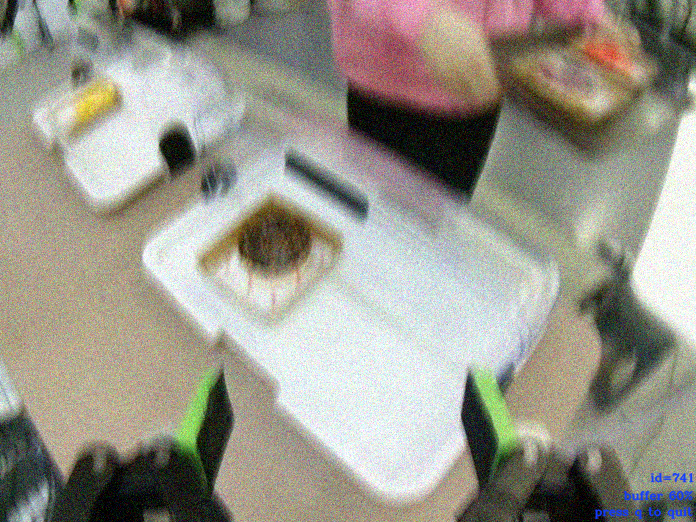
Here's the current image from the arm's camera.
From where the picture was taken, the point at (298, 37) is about 100.7 inches away.
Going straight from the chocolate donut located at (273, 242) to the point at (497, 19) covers 17.5 inches.
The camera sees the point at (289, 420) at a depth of 17.3 inches.
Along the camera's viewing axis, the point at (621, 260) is 66.6 inches out.
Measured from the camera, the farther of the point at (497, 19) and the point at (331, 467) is the point at (497, 19).
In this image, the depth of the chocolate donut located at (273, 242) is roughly 21.0 inches.
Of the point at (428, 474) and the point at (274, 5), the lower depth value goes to the point at (428, 474).
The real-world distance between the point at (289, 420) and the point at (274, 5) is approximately 124.6 inches.
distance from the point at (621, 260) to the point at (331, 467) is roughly 71.2 inches
